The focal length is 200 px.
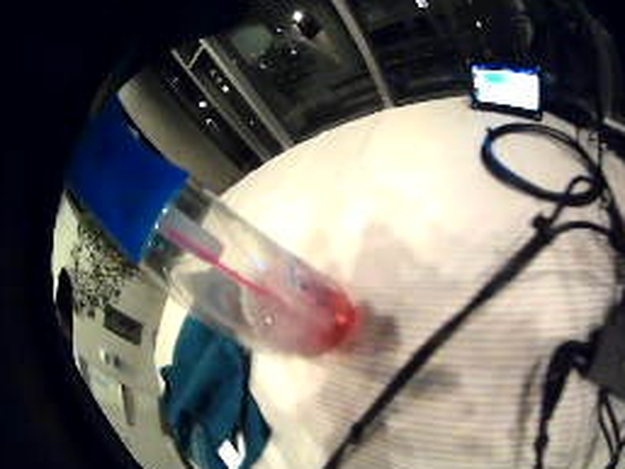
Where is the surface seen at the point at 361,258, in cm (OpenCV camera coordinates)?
(4.6, 2.3, 18.3)

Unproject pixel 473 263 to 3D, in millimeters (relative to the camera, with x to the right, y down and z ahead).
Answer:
(120, 21, 115)

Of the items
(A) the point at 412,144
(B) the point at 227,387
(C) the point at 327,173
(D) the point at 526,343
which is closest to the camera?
(D) the point at 526,343

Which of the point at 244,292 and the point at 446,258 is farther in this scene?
the point at 446,258

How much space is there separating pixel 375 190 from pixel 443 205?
0.086 metres

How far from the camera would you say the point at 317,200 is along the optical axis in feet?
0.954

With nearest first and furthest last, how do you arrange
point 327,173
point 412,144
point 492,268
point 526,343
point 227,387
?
point 526,343 → point 492,268 → point 227,387 → point 412,144 → point 327,173

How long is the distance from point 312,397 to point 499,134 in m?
0.366

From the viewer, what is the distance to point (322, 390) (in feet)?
0.431

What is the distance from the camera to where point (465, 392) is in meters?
0.072

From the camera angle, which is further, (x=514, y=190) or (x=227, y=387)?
(x=227, y=387)

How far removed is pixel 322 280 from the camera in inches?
5.37

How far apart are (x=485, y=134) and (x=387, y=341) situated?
0.283 metres

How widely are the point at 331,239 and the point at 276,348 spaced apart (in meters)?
0.133

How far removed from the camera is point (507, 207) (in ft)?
0.379

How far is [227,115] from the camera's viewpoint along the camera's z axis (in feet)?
5.412

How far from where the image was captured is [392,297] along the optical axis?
0.468 ft

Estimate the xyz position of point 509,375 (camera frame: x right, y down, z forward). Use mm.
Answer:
(118, 91, 58)

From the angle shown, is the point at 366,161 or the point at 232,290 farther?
the point at 366,161

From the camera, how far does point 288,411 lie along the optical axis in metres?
0.135

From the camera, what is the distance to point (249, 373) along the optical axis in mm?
190

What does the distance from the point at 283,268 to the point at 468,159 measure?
8.96 inches

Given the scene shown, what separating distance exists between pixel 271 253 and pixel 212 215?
3.9 cm
